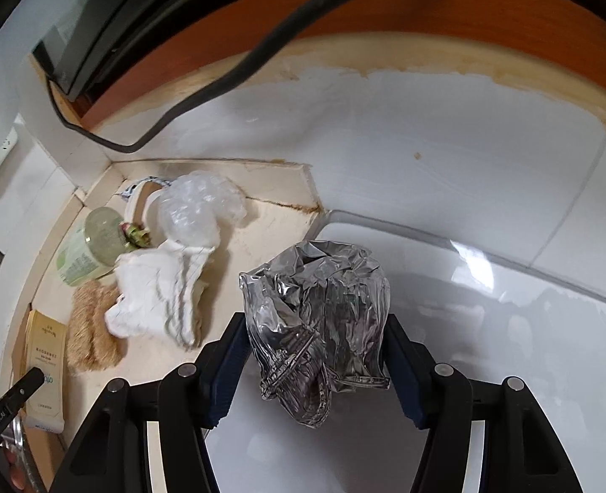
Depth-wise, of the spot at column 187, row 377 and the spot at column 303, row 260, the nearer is the spot at column 187, row 377.
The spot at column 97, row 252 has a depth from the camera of eighteen centimetres.
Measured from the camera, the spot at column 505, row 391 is five centimetres away.
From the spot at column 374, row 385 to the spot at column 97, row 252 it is twenty-four centimetres.
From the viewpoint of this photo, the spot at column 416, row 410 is six centimetres away.
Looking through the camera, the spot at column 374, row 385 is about nine centimetres away.
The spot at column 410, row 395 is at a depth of seven centimetres.
